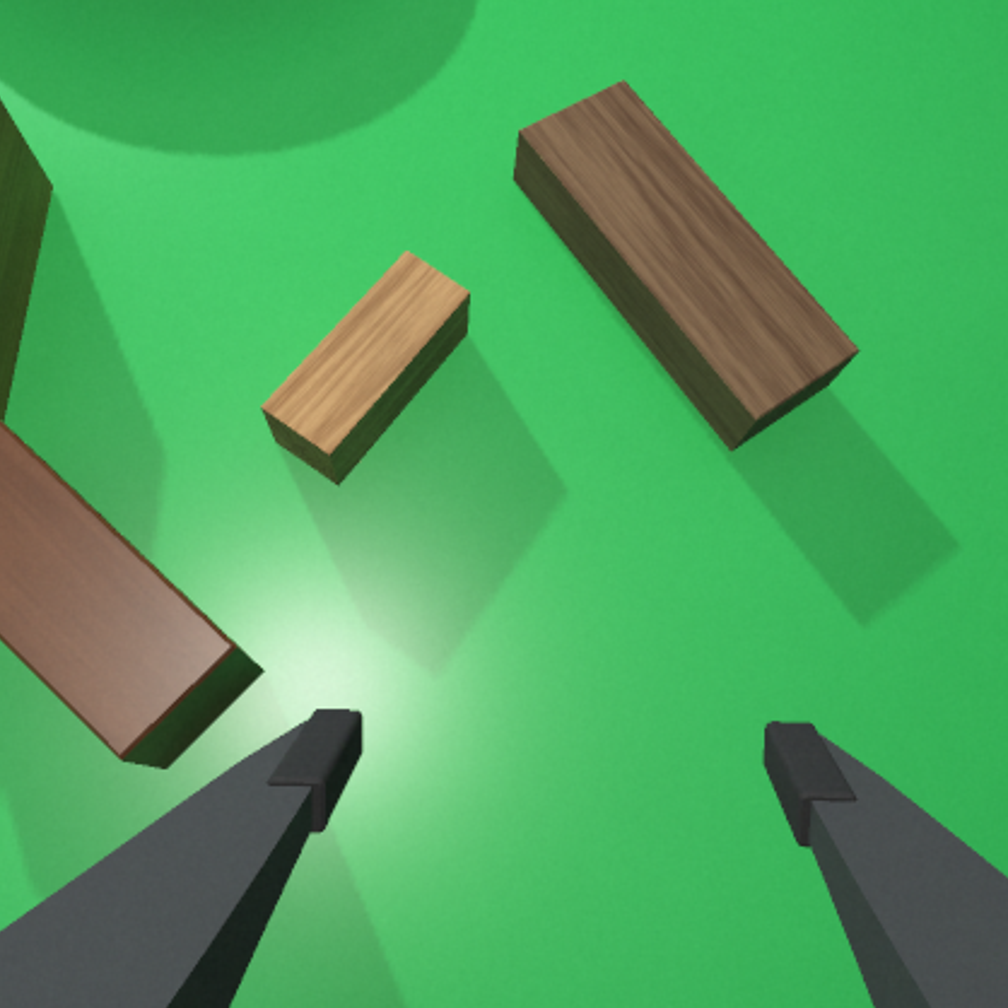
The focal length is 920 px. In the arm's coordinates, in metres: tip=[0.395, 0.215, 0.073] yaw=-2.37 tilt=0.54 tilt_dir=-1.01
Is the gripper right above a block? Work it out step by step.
Block: pixel (63, 589)
Going straight down, the gripper lands at: (509, 773)
Error right in the image ≈ -0.108 m
Error up in the image ≈ 0.035 m
Image right, in the arm's axes = (cos(yaw), sin(yaw)) = (cos(-2.37), sin(-2.37)) = (-0.717, -0.697)
Image up, in the arm's axes = (-sin(yaw), cos(yaw)) = (0.697, -0.717)
Move = error right × image right + error up × image up = -0.108 × (-0.717, -0.697) + 0.035 × (0.697, -0.717) = (0.102, 0.050) m
Target = tip + move = (0.395, 0.215) + (0.102, 0.050) = (0.497, 0.265) m
Distance to move = √(0.102² + 0.050²) = 0.114 m
Lined up (within 0.02 m)? 0.114 ≥ 0.02, so no
